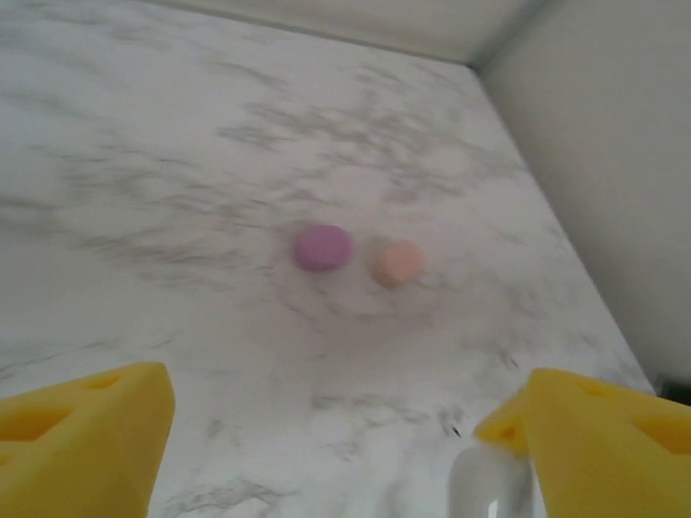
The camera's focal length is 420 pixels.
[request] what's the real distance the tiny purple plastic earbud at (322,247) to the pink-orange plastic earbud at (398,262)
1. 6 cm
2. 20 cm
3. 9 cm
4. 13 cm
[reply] 3.
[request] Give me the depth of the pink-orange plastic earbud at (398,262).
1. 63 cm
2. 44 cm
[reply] 2.
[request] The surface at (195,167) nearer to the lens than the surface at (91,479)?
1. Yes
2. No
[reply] 2.
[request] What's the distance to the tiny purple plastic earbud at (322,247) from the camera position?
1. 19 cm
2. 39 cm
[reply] 2.
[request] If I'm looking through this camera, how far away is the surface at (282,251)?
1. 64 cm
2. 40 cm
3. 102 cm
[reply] 2.
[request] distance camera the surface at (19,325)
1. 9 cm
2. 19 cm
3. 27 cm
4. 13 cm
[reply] 3.
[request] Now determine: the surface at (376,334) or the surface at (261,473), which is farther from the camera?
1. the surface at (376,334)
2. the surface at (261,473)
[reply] 1.
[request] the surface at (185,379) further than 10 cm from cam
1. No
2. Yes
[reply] 2.
